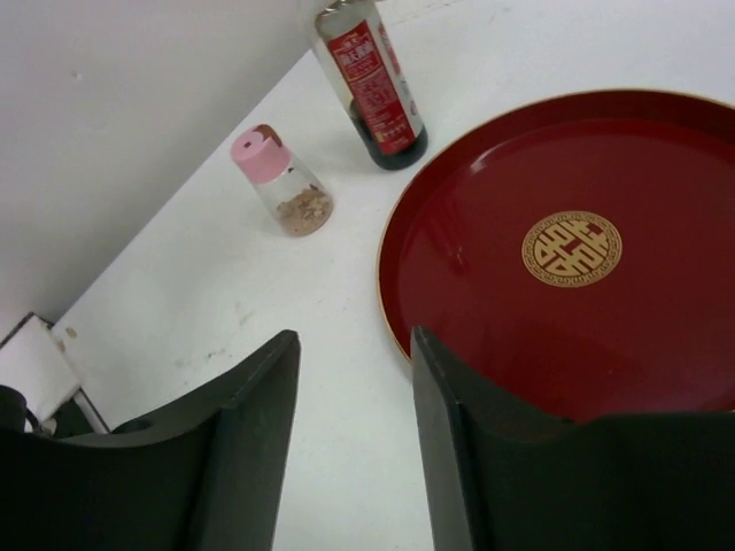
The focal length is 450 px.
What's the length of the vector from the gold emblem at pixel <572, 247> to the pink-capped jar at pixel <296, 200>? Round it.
It comes to 0.26m.
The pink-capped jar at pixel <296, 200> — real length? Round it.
Approximately 0.12m.
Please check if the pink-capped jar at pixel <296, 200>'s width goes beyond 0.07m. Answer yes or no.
No.
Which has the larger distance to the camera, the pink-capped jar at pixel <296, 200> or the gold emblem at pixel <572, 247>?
It's the pink-capped jar.
